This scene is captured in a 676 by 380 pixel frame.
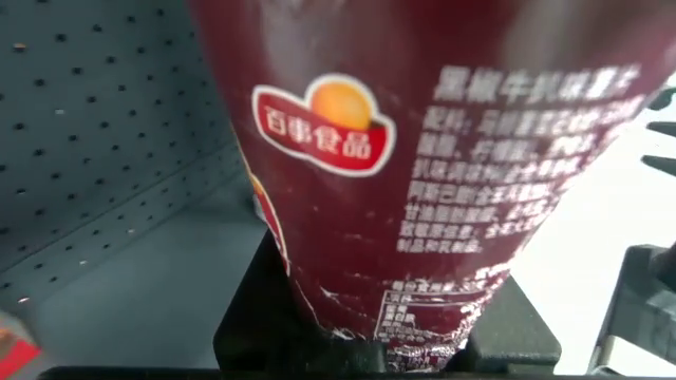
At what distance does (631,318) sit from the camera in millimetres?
422

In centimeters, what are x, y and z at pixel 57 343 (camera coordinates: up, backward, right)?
(-12.5, -28.2, -23.3)

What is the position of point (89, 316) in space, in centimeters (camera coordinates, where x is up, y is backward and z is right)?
(-10.8, -30.1, -22.0)

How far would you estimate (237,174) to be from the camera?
17.40 inches

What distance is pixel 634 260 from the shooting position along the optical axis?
18.64 inches

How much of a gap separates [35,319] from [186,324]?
4.96 inches

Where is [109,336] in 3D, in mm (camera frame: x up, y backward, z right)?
(-123, -292, -197)

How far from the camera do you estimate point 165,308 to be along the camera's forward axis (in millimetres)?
316

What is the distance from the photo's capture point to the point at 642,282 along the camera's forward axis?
453 mm

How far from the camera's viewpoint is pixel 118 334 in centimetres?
29.5

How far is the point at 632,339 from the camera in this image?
0.40 meters

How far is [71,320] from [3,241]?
0.277 ft

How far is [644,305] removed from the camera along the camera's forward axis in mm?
433

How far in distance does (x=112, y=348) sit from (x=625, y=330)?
0.56 m

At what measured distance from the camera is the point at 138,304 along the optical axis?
1.035 feet
